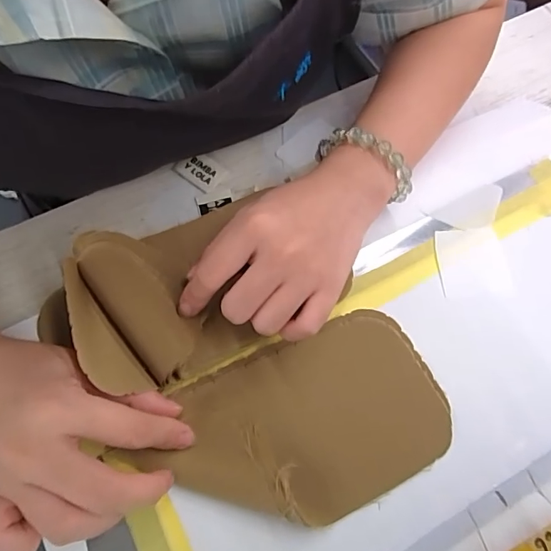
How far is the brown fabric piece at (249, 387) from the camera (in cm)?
26.0
